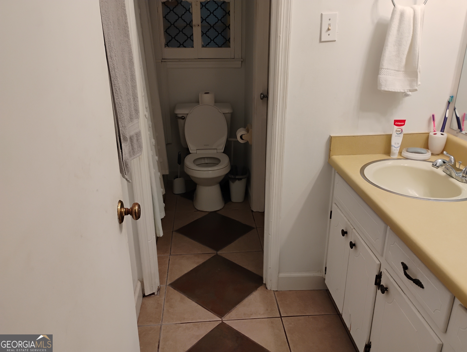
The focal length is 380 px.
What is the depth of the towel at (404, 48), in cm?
163.3
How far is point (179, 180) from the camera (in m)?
3.250
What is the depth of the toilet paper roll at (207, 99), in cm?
323.9
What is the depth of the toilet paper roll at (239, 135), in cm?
301.3
